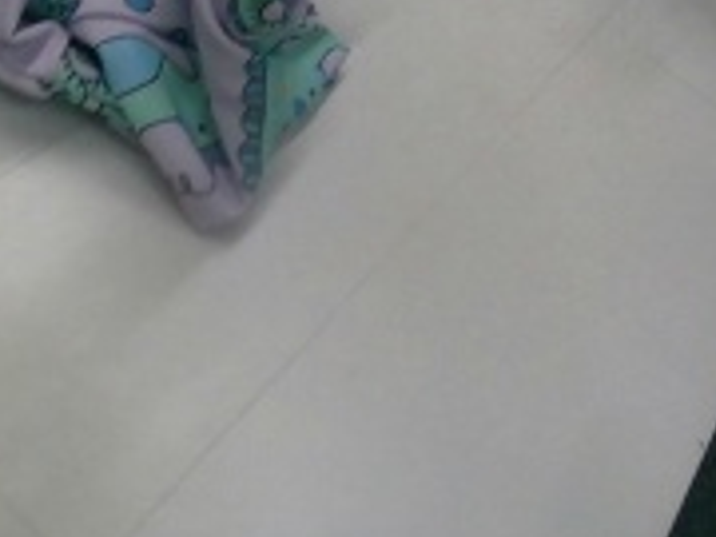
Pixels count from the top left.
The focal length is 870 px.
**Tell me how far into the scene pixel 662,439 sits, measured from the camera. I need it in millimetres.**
It's roughly 267 mm from the lens.

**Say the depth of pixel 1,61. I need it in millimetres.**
Its depth is about 213 mm.

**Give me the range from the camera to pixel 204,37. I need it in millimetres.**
214 mm.

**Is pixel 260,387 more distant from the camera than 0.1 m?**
Yes.

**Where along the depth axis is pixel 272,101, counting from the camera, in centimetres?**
Looks like 23.8 cm.

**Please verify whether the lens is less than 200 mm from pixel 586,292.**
No.

